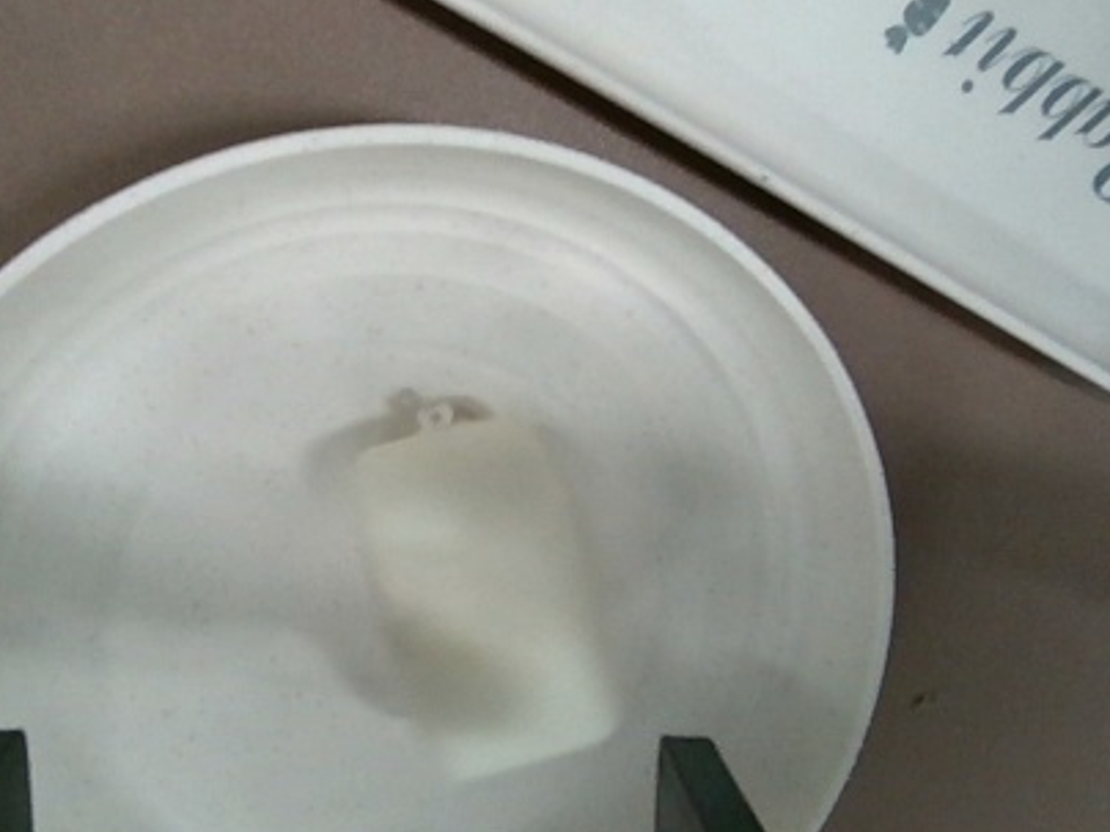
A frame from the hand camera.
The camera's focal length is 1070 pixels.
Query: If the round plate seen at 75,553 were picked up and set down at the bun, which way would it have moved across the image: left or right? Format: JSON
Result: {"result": "right"}
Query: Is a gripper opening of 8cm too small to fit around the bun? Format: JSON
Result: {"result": false}
